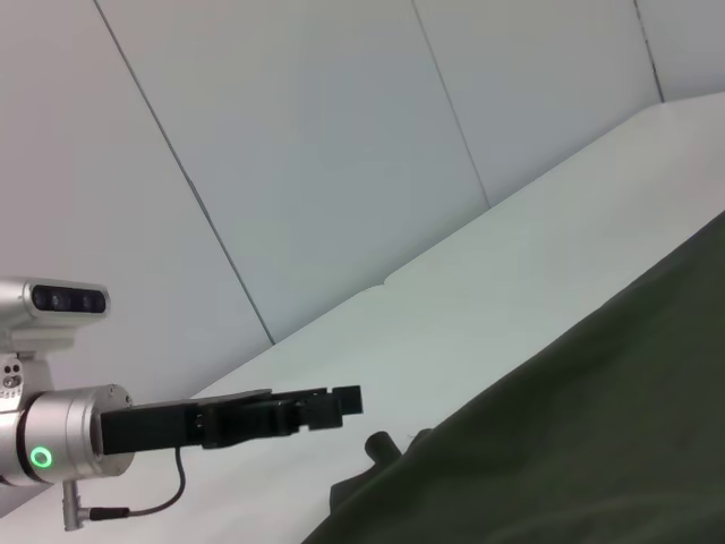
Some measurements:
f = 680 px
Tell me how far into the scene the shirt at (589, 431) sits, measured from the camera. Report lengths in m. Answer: 0.427 m, roughly.
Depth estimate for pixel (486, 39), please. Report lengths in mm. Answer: The depth is 1000 mm.
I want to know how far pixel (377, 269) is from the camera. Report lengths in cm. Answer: Close to 94.9 cm.
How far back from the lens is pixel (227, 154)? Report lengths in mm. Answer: It's 832 mm away.
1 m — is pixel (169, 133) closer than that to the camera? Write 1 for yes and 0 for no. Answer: 1
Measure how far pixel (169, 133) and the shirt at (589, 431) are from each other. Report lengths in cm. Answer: 58.1 cm
